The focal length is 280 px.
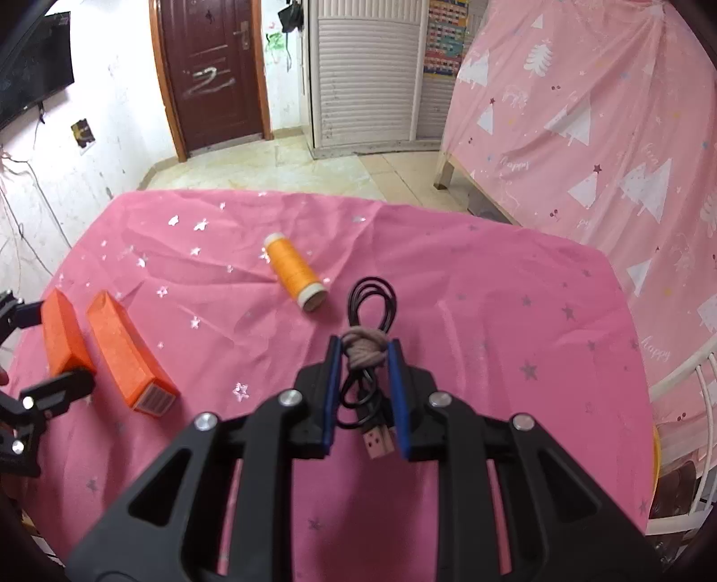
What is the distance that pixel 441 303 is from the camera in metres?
0.158

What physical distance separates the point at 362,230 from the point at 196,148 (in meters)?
2.563

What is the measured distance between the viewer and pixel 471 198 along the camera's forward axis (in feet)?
4.809

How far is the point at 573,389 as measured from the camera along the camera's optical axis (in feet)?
0.393

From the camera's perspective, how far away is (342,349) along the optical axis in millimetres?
115

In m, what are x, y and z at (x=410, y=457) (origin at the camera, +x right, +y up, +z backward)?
(0.013, -0.050, -0.067)

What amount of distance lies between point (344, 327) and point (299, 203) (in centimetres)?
11.9

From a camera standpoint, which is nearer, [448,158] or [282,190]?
[448,158]

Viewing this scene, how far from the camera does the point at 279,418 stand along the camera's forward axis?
0.068 m

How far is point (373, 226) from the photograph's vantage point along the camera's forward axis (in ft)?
0.644

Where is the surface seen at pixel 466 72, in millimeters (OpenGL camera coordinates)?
(523, 1071, -1036)

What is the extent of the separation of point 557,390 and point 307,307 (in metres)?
0.152

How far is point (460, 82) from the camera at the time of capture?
43.19 inches

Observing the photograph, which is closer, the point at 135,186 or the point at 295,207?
the point at 295,207

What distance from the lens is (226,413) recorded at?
11.2 centimetres

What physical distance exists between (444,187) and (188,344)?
5.621 ft

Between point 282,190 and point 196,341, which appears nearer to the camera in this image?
point 196,341

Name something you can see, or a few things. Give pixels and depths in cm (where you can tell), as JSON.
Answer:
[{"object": "held box", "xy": [63, 331]}, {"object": "coiled black USB cable", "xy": [372, 305]}, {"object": "beige band", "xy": [362, 347]}, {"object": "orange thread spool", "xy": [294, 278]}, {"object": "brown door", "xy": [211, 67], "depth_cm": 144.2}]
